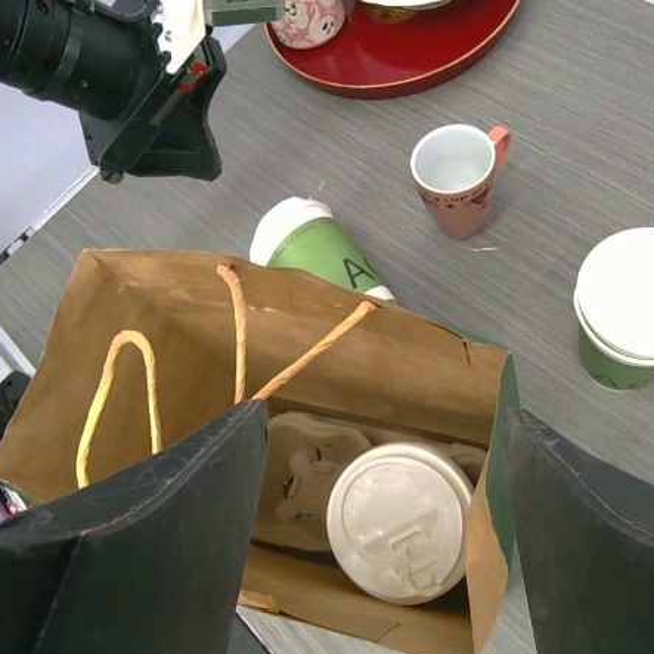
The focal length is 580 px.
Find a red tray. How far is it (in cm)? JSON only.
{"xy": [394, 52], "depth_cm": 63.5}
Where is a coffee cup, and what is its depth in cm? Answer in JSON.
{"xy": [456, 163], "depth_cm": 50.1}
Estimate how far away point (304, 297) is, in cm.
27.0
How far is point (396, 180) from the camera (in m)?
0.579
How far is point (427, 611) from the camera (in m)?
0.301
